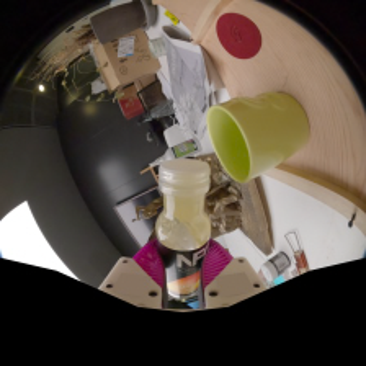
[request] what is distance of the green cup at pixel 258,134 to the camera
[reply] Looks like 9 cm.
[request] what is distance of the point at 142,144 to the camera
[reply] Looks like 219 cm.
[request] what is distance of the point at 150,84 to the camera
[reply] Looks like 133 cm.
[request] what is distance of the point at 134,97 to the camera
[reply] Looks like 158 cm.
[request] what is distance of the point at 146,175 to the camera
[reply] Looks like 230 cm.
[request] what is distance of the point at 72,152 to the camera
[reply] Looks like 203 cm.
